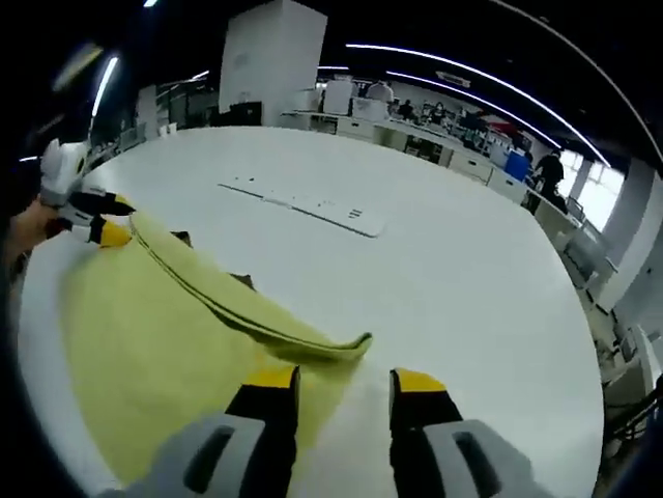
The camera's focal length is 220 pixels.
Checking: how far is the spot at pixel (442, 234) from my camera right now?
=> That's 29.0cm.
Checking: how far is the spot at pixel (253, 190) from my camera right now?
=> That's 31.1cm.
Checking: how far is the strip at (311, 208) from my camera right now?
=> That's 28.7cm.
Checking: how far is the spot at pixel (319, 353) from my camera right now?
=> That's 13.9cm.
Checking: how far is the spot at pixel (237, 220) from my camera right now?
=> That's 24.8cm.
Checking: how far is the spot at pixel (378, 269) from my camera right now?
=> That's 21.7cm.
